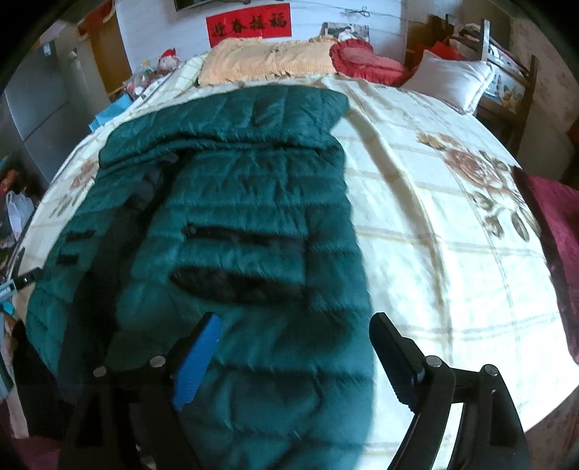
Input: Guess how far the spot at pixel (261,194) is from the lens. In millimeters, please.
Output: 207 mm
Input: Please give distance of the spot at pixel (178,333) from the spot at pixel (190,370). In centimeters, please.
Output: 7.5 cm
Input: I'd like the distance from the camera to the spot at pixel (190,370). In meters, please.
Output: 0.074 m
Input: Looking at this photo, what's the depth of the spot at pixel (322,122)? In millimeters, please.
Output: 256 mm
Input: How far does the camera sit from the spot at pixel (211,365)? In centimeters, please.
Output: 12.4 cm
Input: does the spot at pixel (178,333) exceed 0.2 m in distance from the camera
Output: No
